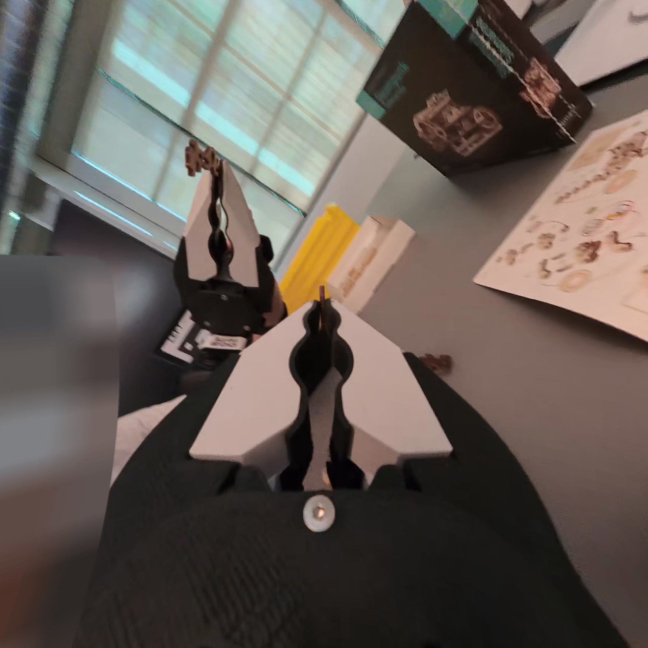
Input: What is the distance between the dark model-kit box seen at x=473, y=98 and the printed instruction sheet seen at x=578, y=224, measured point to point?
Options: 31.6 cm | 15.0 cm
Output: 15.0 cm
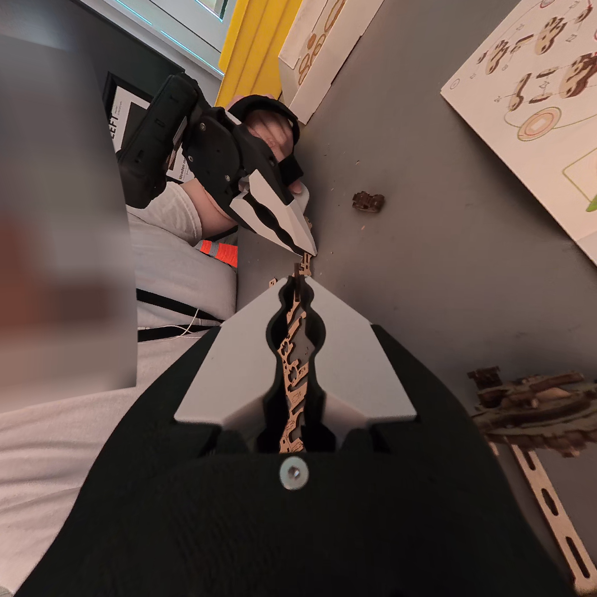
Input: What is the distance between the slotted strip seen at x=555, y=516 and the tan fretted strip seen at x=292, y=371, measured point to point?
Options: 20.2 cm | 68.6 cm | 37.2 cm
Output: 20.2 cm
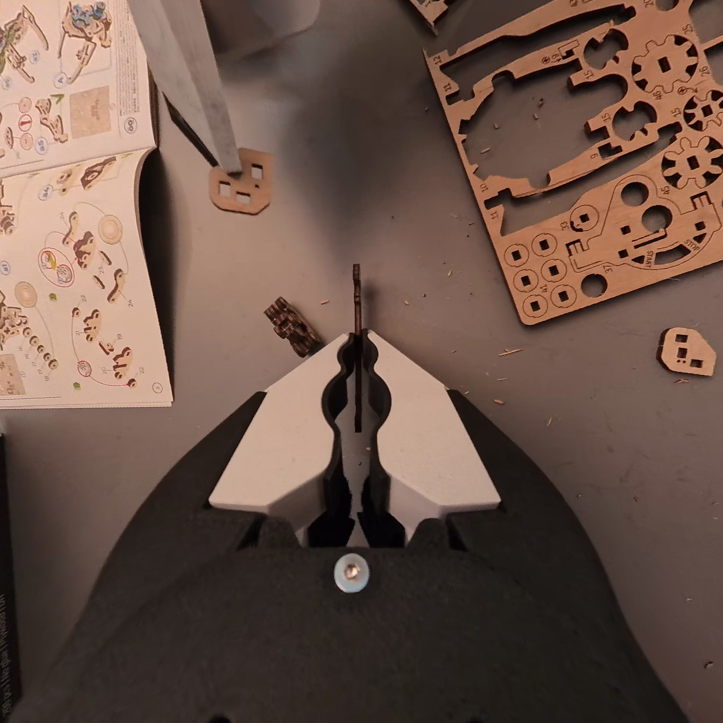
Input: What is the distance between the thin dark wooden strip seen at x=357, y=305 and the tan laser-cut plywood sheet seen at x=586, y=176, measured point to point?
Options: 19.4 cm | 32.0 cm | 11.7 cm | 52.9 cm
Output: 11.7 cm
